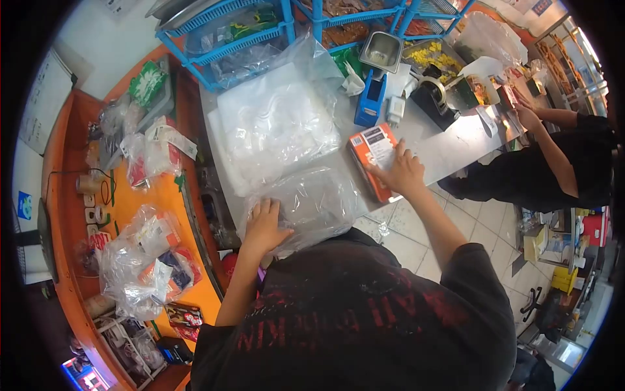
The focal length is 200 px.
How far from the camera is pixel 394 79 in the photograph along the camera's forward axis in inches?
20.19

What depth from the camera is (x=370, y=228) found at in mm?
1297

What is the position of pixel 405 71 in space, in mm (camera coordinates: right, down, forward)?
(273, -395, 503)

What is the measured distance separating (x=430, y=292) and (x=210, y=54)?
2.127 ft

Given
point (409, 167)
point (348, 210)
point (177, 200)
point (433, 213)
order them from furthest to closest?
1. point (177, 200)
2. point (348, 210)
3. point (409, 167)
4. point (433, 213)

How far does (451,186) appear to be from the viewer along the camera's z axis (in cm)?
122.4

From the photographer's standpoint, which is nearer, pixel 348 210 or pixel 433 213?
pixel 433 213

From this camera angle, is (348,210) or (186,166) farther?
(186,166)

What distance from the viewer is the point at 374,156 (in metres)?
0.45

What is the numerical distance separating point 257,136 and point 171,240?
0.40m

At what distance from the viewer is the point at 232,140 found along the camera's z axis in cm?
47.3

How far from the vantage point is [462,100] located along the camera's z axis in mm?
518

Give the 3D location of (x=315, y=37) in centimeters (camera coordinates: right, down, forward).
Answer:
(-1.0, -41.3, 40.0)

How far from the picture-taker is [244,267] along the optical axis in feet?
1.14

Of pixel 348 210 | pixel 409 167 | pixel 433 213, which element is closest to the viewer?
pixel 433 213

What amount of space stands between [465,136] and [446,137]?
3.30 inches

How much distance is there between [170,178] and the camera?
50.1cm

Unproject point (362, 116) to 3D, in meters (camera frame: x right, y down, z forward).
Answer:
(0.107, -0.200, 0.468)

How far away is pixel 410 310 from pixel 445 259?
207 millimetres

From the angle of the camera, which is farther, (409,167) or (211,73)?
(211,73)

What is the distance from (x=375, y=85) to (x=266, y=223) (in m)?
0.49

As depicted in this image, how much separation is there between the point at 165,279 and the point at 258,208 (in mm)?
334

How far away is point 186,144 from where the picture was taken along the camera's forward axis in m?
0.53
